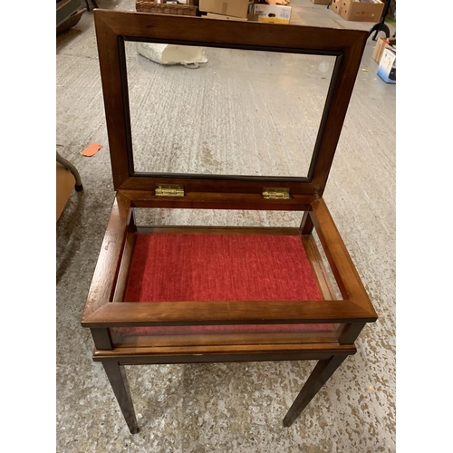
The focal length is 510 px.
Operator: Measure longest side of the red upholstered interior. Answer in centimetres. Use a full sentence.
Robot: The actual length of the red upholstered interior is close to 44.9 cm.
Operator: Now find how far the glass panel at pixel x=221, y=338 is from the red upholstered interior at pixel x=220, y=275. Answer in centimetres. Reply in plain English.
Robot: Straight-line distance, the red upholstered interior at pixel x=220, y=275 to the glass panel at pixel x=221, y=338: 17.4 cm.
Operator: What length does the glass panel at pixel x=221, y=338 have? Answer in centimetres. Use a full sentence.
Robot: The longest visible dimension of the glass panel at pixel x=221, y=338 is 48.8 cm.
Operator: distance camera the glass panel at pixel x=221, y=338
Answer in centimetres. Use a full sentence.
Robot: As far as I can tell, the glass panel at pixel x=221, y=338 is 109.8 cm from the camera.
